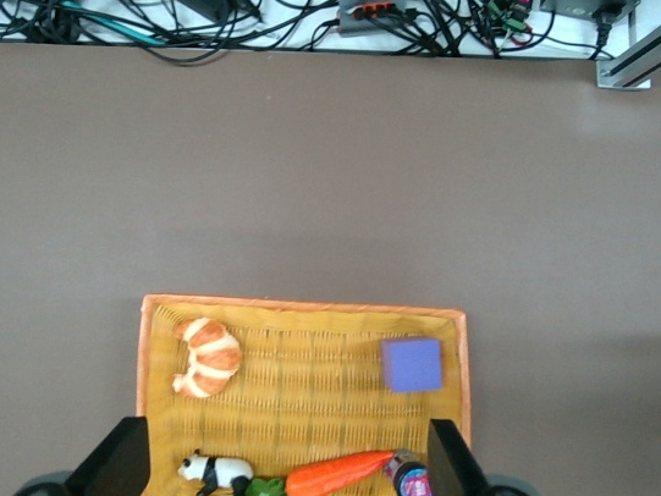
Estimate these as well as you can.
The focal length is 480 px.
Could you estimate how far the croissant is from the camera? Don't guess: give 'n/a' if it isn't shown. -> Estimated at 566 millimeters.
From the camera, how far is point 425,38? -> Estimated at 687 millimeters.
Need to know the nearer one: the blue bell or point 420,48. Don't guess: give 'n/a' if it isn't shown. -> n/a
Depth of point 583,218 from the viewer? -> It's roughly 686 millimeters from the lens.
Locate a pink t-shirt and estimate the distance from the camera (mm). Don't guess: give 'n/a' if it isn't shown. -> n/a
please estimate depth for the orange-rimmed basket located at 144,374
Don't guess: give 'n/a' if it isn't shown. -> It's about 548 millimeters away.
